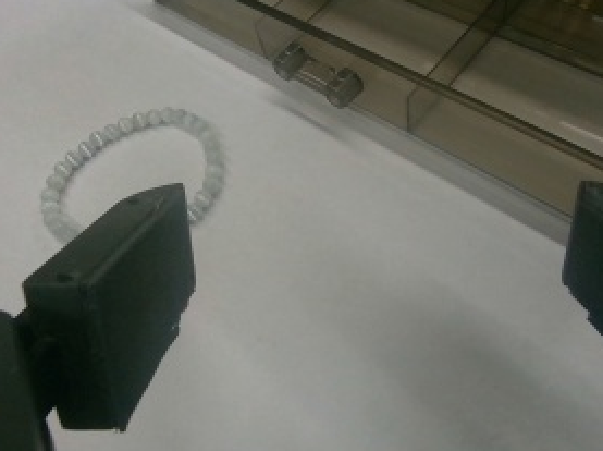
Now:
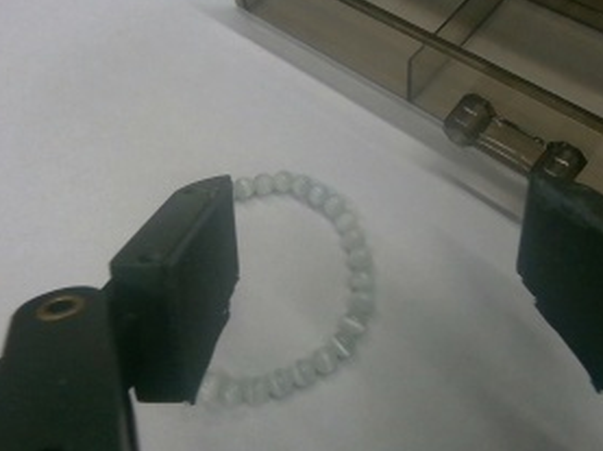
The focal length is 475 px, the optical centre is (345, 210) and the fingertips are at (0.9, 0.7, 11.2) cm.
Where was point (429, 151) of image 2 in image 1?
[276, 90]
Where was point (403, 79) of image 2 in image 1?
[257, 41]
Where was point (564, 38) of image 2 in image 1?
[387, 9]
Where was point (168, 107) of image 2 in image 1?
[95, 73]
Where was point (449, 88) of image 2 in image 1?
[279, 41]
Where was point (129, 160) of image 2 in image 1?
[63, 109]
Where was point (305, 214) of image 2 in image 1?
[181, 135]
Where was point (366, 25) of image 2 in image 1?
[225, 2]
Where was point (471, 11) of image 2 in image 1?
out of view
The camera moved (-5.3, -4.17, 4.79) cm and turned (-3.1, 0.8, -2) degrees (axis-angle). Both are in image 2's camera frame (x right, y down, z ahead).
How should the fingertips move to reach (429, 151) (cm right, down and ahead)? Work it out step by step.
Match in image 1: (276, 90)
Lens distortion: small
Corrected for the turn = (276, 90) rotated by (3.1, -0.8, 2) degrees = (273, 59)
Parallax in x = 273 − 429 = -156 px
Pixels from centre = 273 − 345 = -72 px
Depth = (focal length × move right − pixels from centre × move ahead) ÷ parallax = (475 × (-5.3) − (-72) × 4.79) ÷ (-156) = (-2517.5 − (-344.88)) ÷ (-156) = -2172.62 ÷ (-156) = 13.9 cm
Right of the camera = (x − centre x) × depth ÷ focal length = (429 − 345) × 13.9 ÷ 475 = 2.5 cm
Down from the camera = (y − centre y) × depth ÷ focal length = (151 − 210) × 13.9 ÷ 475 = -1.7 cm
From the fingertips = (right, down, depth) − fingertips = (2.5, -1.7, 13.9) − (0.9, 0.7, 11.2) = (1.6, -2.4, 2.7) cm
Would the fingertips close on that exact spot? no
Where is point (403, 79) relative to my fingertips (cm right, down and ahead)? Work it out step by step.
Match in image 1: (257, 41)
Lens distortion: small
Corrected for the turn = (257, 41) rotated by (3.1, -0.8, 2) degrees = (255, 8)
Parallax in x = 255 − 403 = -148 px
Pixels from centre = 255 − 345 = -90 px
Depth = (focal length × move right − pixels from centre × move ahead) ÷ parallax = (475 × (-5.3) − (-90) × 4.79) ÷ (-148) = (-2517.5 − (-431.1)) ÷ (-148) = -2086.4 ÷ (-148) = 14.1 cm
Right of the camera = (x − centre x) × depth ÷ focal length = (403 − 345) × 14.1 ÷ 475 = 1.7 cm
Down from the camera = (y − centre y) × depth ÷ focal length = (79 − 210) × 14.1 ÷ 475 = -3.9 cm
From the fingertips = (right, down, depth) − fingertips = (1.7, -3.9, 14.1) − (0.9, 0.7, 11.2) = (0.8, -4.6, 2.9) cm
Would the fingertips close on that exact spot? no
